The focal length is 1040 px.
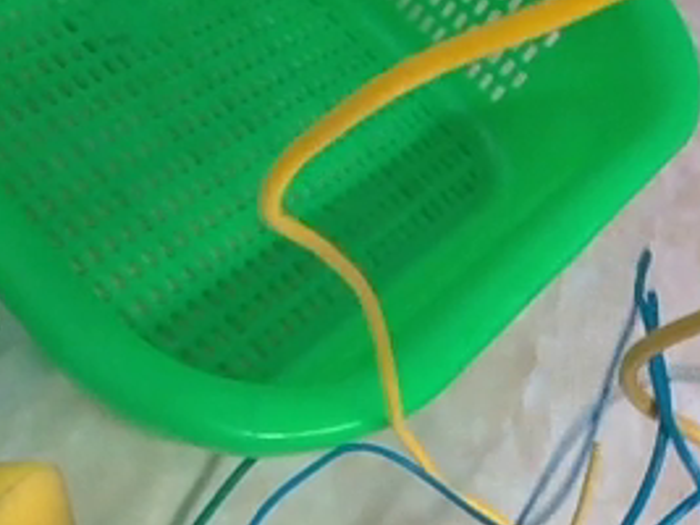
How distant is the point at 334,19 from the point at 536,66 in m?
0.092

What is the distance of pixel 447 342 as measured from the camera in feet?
0.870

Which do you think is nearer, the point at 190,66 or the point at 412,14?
the point at 190,66

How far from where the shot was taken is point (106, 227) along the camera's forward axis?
0.359 metres

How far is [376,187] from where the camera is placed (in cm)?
40.4

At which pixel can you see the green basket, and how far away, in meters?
(85, 6), 0.401 meters

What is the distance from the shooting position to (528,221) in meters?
0.307

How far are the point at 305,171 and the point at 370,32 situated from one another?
8.2 centimetres

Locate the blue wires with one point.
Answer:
[661, 465]

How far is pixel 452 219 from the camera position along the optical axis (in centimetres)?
41.0

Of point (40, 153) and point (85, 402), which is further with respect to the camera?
point (40, 153)

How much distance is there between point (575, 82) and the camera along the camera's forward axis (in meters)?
0.392

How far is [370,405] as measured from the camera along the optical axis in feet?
0.826

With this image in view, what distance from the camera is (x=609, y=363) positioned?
1.325ft

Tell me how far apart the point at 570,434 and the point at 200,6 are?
0.221m

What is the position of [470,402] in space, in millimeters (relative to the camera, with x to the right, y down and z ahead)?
(44, 50, 375)

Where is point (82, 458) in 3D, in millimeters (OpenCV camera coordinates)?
(-76, 56, 324)

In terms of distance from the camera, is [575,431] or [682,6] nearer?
[575,431]

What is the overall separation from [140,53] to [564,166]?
0.548 ft
